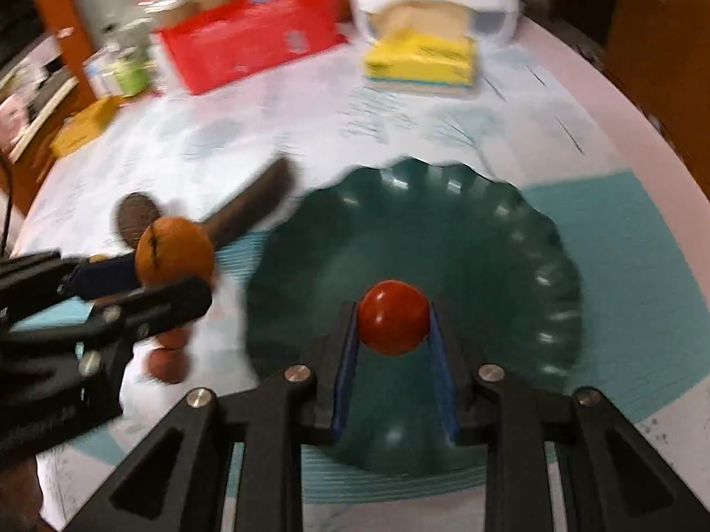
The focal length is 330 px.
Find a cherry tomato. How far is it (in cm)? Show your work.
Pixel: (394, 316)
Endpoints: (393, 279), (393, 355)
Apparent size = 355 - 279 = 76 px
True size: about 2.7 cm
Depth = focal length * true size / apparent size = 330 * 2.7 / 76 = 11.7 cm
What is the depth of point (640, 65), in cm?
132.3
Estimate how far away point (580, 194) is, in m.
0.280
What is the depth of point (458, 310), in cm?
22.1
